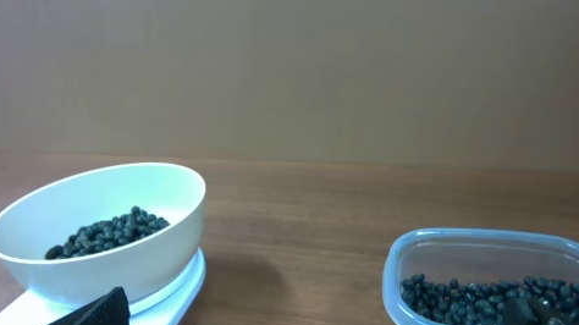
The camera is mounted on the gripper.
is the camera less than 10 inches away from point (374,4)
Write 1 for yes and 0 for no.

0

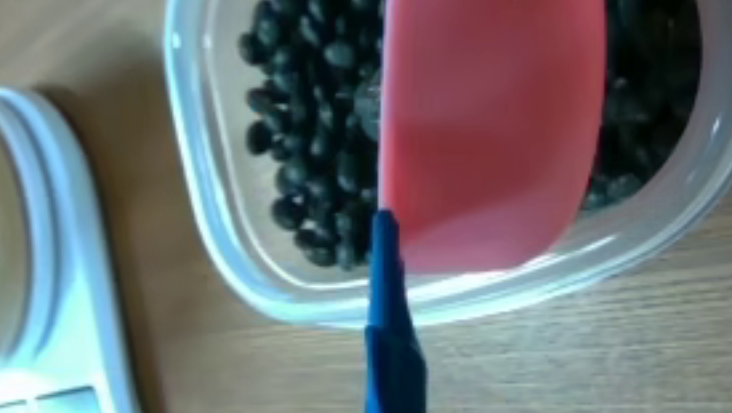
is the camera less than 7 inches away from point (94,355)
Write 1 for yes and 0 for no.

0

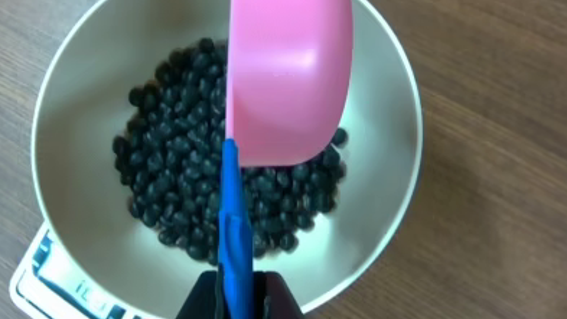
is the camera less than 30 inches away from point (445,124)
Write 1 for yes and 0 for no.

1

